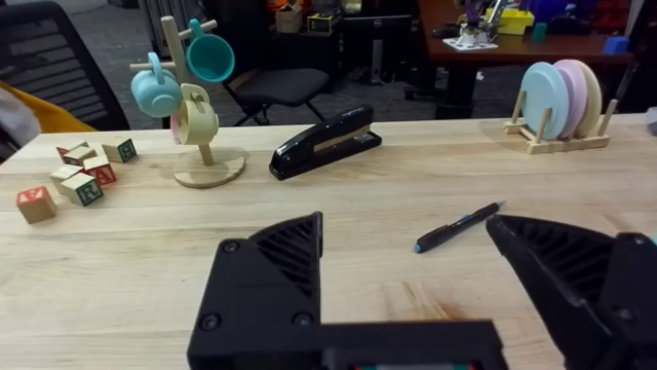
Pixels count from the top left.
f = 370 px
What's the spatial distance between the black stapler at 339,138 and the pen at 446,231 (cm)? 21.5 centimetres
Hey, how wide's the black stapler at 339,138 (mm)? 58 millimetres
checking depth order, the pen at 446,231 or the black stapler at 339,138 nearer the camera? The pen
